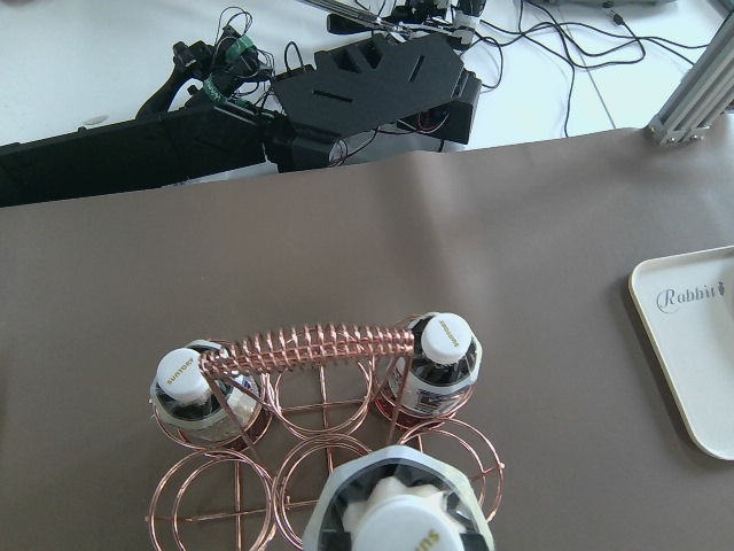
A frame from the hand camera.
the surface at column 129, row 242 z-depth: 0.601 m
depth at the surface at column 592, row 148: 0.680 m
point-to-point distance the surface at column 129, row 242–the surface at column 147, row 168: 0.142 m
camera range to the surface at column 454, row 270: 0.601 m
